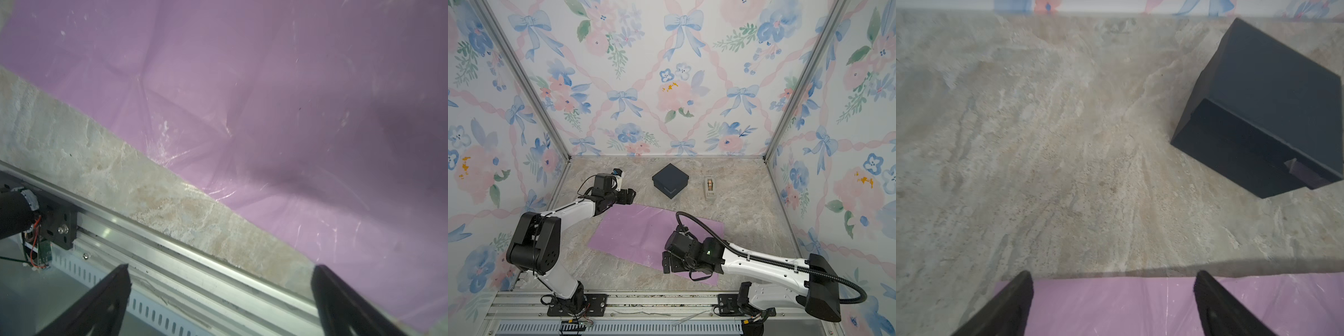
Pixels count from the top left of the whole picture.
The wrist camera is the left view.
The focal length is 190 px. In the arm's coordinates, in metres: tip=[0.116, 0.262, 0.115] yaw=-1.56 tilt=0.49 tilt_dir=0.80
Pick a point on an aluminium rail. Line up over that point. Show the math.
Aluminium rail: at (171, 241)
Spot straight below the gripper: (256, 207)
Gap right in the image: about -0.105 m
Gap up in the image: about -0.053 m
Image right, in the arm's axes = (cos(yaw), sin(yaw)) = (cos(-1.56), sin(-1.56)) = (0.011, -1.000)
Image up, in the arm's axes = (-sin(yaw), cos(yaw)) = (1.000, 0.011)
Move = gap right * image right + gap up * image up = -0.105 * (0.011, -1.000) + (-0.053) * (1.000, 0.011) = (-0.054, 0.104) m
New position = tip + move = (0.116, 0.262) + (-0.054, 0.104) = (0.062, 0.366) m
Length of the move = sqrt((-0.054)^2 + 0.104^2) = 0.117 m
Already lined up (within 0.02 m)? 0.117 >= 0.02, so no
